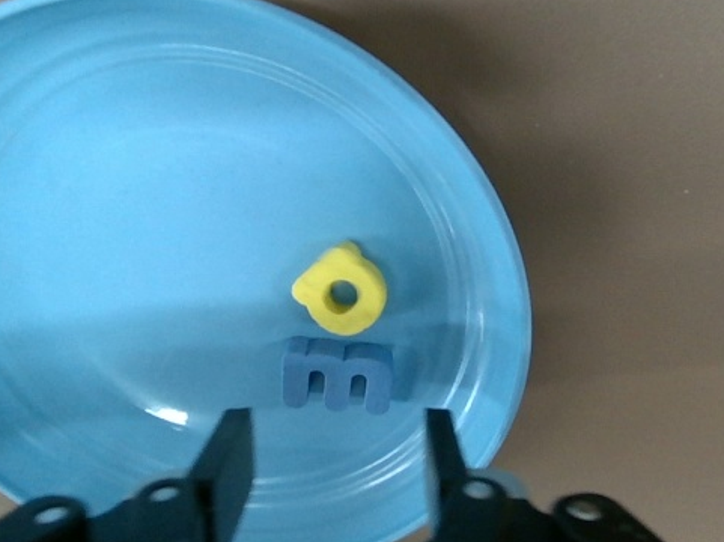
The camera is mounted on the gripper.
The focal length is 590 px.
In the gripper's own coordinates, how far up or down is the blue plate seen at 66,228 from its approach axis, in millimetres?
Up: 58 mm.

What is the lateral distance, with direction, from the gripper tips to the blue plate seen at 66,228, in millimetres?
Left: 84 mm.

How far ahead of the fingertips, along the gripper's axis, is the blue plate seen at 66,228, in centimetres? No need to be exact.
2 cm.

